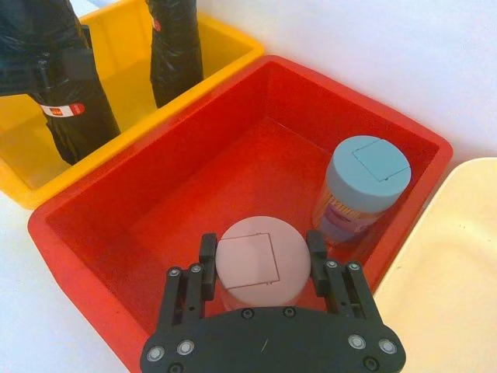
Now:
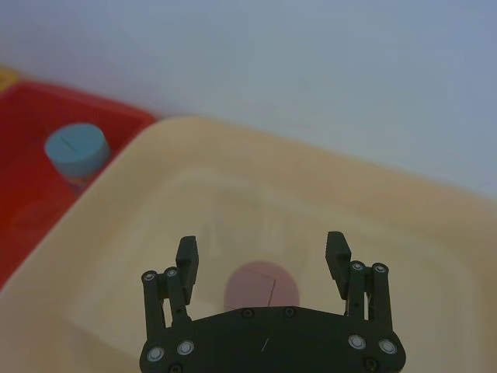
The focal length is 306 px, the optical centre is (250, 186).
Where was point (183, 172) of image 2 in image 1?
[446, 221]
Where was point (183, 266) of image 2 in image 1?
on the gripper
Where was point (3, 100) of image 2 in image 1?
[250, 75]
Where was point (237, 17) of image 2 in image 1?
out of view
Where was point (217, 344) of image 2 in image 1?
on the gripper
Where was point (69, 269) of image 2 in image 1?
hidden
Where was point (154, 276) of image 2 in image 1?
on the gripper
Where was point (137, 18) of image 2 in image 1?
out of view
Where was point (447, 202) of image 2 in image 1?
out of view
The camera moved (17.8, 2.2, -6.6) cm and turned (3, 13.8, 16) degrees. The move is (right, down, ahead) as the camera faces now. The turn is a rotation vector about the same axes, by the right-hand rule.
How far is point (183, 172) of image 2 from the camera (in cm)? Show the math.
Same point in image 1: (446, 221)
Lens distortion: small
Without the rotation = (446, 221) rotated by (-3, -13.8, -16) degrees = (359, 192)
Parallax in x = 359 - 183 = 176 px
Pixels from centre = 359 - 250 = 109 px
Depth = (focal length * move right - pixels from centre * move ahead) / parallax = (306 * 17.8 - 109 * (-6.6)) / 176 = (5446.8 - (-719.4)) / 176 = 6166.2 / 176 = 35.0 cm
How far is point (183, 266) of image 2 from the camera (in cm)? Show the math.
Same point in image 1: it moves with the camera, so can't triangulate
Estimated depth ≈ 15.6 cm
